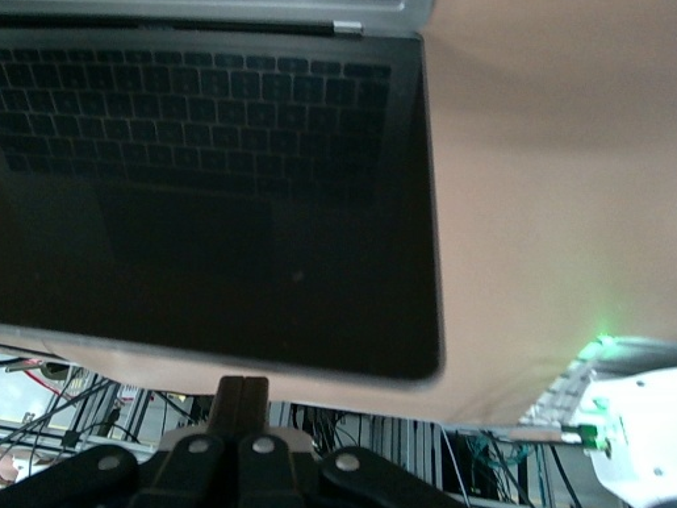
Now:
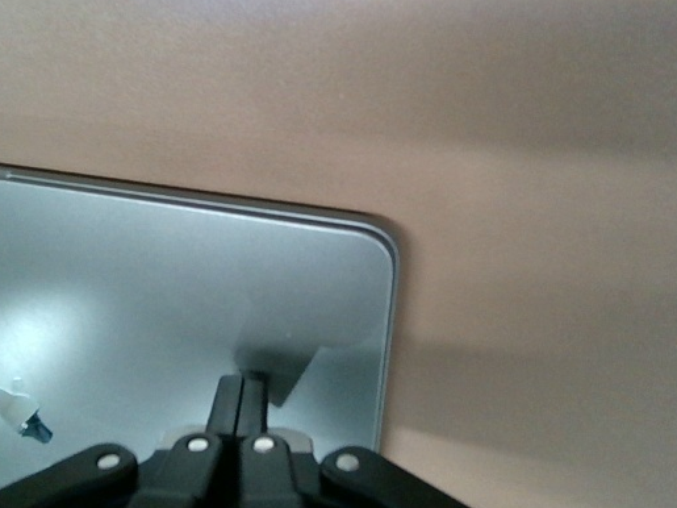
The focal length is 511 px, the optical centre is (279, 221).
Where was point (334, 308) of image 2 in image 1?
out of view
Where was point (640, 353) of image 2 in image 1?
out of view
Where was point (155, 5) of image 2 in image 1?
out of view
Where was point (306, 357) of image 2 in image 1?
out of view
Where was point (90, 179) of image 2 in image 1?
out of view
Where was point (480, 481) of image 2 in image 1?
out of view
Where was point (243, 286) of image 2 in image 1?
out of view
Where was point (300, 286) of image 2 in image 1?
out of view
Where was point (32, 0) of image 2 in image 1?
out of view
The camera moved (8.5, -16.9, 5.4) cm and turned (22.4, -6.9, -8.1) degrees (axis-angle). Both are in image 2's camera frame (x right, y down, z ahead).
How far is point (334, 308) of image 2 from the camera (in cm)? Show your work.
Match in image 1: out of view, so can't triangulate
Depth by eye ≈ 14.4 cm
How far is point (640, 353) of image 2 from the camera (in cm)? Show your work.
Match in image 1: out of view, so can't triangulate
Depth by eye ≈ 12.9 cm
